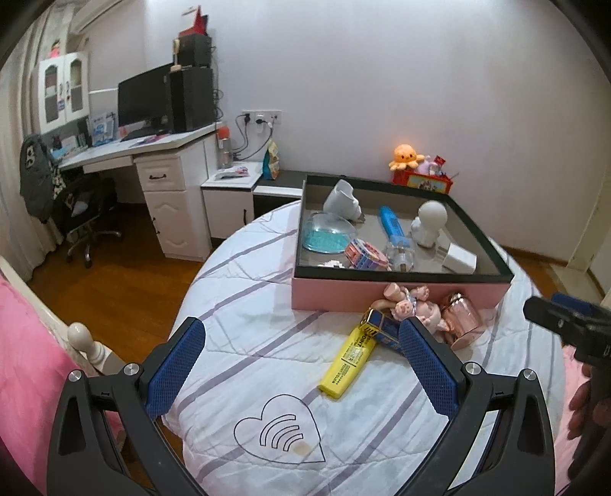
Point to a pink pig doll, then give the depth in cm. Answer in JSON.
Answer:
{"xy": [414, 305], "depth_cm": 20.2}

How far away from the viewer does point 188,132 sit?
1.018 meters

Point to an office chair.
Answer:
(84, 218)

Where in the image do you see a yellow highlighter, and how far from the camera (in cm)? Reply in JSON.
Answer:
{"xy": [349, 359], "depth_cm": 18.7}

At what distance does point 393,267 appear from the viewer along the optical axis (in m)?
0.278

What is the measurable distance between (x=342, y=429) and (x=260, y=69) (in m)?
1.554

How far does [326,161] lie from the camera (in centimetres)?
140.5

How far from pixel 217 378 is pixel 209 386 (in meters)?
0.010

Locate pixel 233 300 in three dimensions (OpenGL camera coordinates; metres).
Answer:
(-0.071, -0.053, -0.244)

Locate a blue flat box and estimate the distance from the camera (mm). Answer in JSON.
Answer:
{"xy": [386, 330], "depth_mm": 194}

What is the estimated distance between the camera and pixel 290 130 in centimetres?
131.0

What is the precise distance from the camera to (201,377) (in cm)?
17.1

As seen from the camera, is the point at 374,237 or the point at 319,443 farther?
the point at 374,237

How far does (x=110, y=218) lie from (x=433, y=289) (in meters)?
2.093

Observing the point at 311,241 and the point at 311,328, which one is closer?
the point at 311,328

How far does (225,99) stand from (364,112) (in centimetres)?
86.2

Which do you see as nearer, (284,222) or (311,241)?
(311,241)

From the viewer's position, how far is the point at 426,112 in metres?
1.101

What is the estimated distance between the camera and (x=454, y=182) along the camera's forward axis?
4.374ft

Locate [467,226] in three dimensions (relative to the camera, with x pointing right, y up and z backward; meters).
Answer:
(0.281, 0.041, -0.321)

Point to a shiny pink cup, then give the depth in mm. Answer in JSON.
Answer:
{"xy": [460, 319], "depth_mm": 193}

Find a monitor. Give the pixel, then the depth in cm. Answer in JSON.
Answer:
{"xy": [144, 97], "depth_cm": 104.0}

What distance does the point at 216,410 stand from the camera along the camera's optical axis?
0.150 meters
